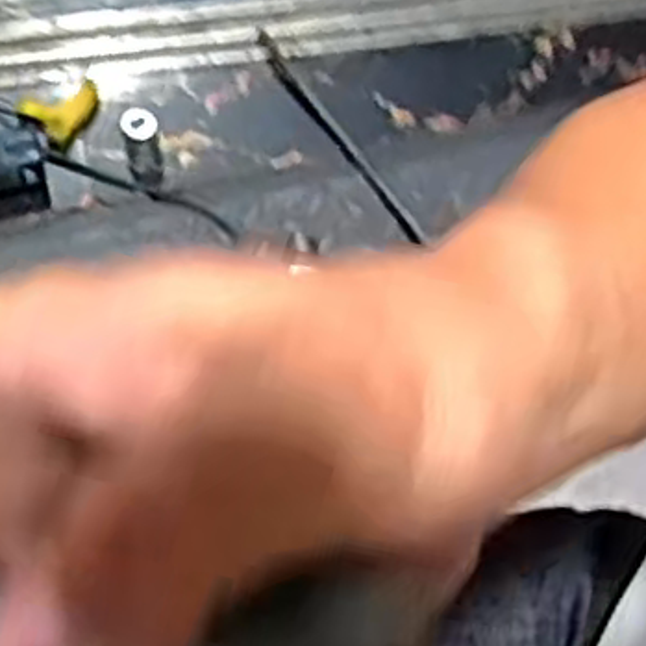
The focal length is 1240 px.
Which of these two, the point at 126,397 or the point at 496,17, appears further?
the point at 496,17

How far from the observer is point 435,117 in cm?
113.3

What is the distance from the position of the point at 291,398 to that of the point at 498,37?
1066 millimetres

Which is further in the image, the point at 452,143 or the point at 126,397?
the point at 452,143

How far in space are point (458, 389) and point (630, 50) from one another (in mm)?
1051

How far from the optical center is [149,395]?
193 millimetres

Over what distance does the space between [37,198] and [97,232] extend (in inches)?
2.34

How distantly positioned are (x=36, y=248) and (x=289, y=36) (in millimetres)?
321

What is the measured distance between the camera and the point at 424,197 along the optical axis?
1125 mm

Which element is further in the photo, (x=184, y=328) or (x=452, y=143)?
(x=452, y=143)

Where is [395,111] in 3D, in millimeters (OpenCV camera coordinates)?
(66, -194, 1137)

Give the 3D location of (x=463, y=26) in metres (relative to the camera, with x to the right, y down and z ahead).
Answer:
(0.134, -0.283, 1.185)

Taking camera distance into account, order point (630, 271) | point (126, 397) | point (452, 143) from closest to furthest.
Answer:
point (126, 397) → point (630, 271) → point (452, 143)

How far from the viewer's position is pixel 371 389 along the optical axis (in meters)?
0.185

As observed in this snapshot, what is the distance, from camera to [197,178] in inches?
42.80

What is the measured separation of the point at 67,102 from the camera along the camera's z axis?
1089 millimetres

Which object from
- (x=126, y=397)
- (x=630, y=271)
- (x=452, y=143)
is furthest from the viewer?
(x=452, y=143)

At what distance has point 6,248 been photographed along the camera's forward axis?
1.051 meters

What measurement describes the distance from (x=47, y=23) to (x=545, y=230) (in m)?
0.993

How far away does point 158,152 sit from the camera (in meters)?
1.103

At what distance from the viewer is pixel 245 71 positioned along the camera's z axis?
1.157 meters

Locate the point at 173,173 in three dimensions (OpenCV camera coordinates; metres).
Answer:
(-0.134, -0.134, 1.095)

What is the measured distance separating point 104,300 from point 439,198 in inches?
37.23
